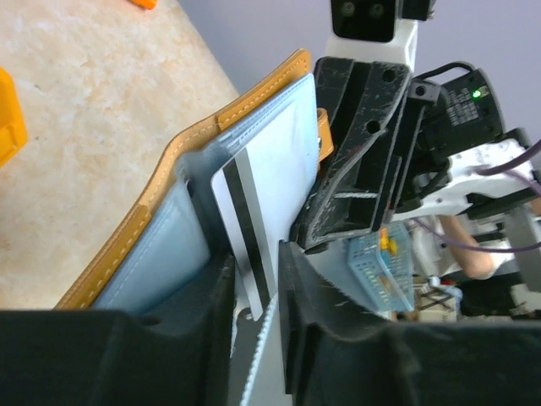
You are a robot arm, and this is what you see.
1. depth check: pixel (434, 315) beyond pixel (458, 384)? Yes or no?
yes
2. Is pixel (307, 109) further away from the camera than pixel (120, 282)? Yes or no?
yes
3. Is pixel (26, 48) more remote from the camera than pixel (296, 90)? Yes or no?
yes
4. Work out how far pixel (398, 140) is from the camera's viewpoint. Measure in centimetres. Digits only.
23.6
5. Straight-line distance, pixel (307, 109) to pixel (434, 315)? Measure in centimetres. Digits only.
316.7
6. Next, the distance between pixel (296, 90) and pixel (398, 140). Measure in centimetres. Digits only.
12.1
7. how far pixel (120, 282) from pixel (26, 48)
Measure in centimetres. Digits only.
39.4
